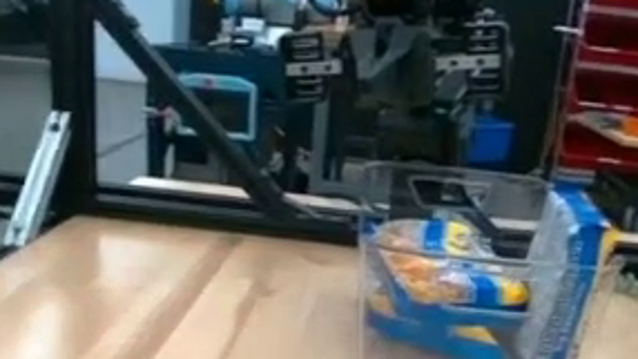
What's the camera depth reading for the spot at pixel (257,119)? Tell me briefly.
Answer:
Maybe 281.2 centimeters.
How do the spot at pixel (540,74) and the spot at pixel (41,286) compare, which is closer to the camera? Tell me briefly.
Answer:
The spot at pixel (41,286) is in front.
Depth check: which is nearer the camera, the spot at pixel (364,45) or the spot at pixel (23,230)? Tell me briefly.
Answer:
Should be the spot at pixel (364,45).
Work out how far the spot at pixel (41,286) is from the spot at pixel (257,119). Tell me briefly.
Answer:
It's about 224.4 centimeters.
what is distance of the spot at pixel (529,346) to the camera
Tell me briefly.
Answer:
I'd estimate 44.6 centimeters.
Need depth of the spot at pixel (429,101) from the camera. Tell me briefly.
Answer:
55.8 centimeters, roughly.
